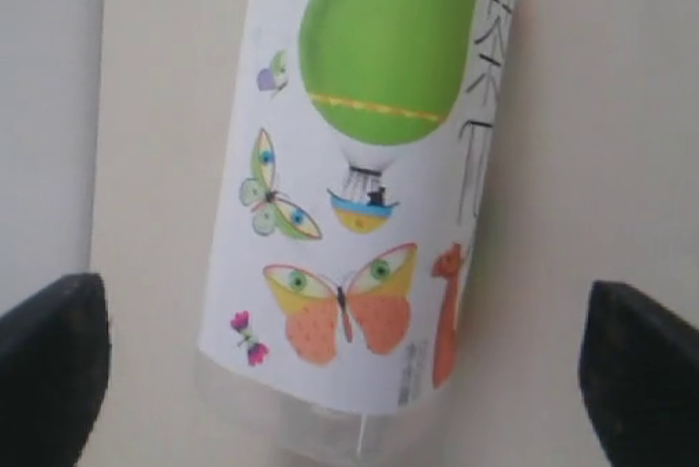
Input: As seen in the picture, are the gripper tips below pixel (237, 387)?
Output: no
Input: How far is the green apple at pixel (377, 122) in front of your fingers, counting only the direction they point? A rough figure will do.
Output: approx. 42mm
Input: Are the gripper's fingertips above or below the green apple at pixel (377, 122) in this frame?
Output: below
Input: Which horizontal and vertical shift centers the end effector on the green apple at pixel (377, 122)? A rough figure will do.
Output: 5mm to the right / 24mm up
